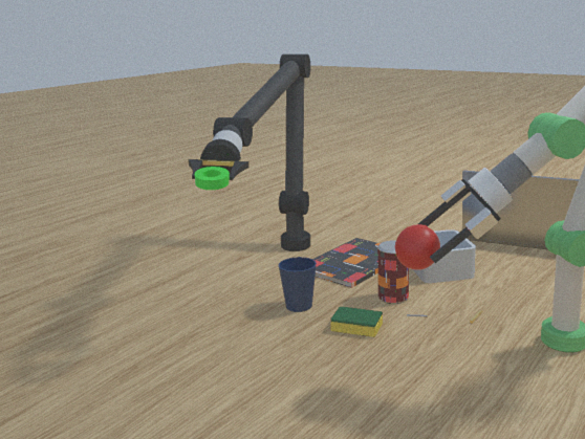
How far does the camera sit from the book located at (x=348, y=263)? In m, please. 1.57
How far does the camera sit from the cup located at (x=298, y=282)? In m, please. 1.34
How far does the camera sit from the can located at (x=391, y=275)? In m, please. 1.36
